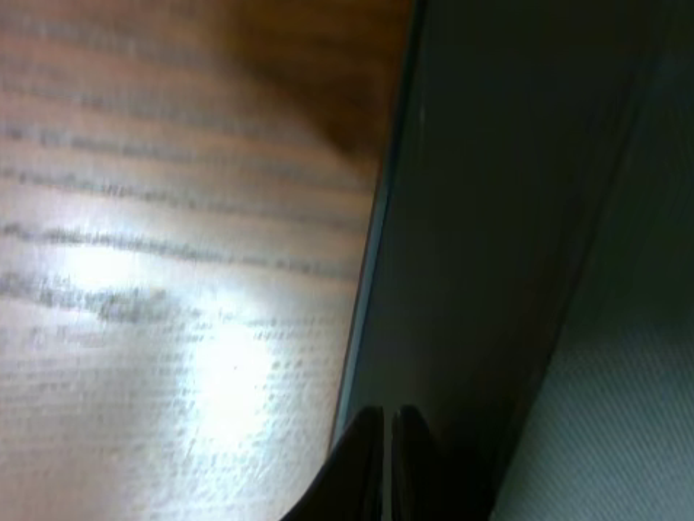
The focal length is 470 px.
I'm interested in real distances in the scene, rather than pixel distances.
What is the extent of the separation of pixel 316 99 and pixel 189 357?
0.083m

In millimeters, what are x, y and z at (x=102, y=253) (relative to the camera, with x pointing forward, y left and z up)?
(126, 63, 2)

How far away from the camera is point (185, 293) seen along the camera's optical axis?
0.446 ft

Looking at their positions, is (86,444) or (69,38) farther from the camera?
(86,444)

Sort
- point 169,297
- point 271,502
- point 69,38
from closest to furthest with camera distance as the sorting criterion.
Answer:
point 69,38, point 169,297, point 271,502

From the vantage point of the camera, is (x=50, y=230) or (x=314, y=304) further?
(x=314, y=304)

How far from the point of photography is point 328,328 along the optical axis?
15.0 centimetres

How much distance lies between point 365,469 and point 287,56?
0.306 ft

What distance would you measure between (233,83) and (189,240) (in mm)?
42

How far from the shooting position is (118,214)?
0.123 metres

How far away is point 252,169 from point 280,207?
1.3 centimetres

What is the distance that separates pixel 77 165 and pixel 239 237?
4.1 cm

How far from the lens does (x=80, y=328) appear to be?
0.134 meters

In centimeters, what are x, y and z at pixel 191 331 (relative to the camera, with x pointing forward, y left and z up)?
(14.1, 4.5, -2.1)

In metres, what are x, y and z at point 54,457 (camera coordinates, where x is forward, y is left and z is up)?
(0.151, 0.089, -0.060)

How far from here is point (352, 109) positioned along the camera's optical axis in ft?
0.402

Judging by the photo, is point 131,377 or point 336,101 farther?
point 131,377

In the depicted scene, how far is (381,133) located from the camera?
0.416ft

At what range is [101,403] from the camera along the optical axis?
14.6cm

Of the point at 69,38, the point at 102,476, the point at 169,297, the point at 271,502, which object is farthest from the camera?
the point at 271,502

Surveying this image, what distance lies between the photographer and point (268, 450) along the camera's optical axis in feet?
0.549

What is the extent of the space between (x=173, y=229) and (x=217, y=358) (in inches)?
1.71

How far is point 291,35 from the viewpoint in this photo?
0.369ft
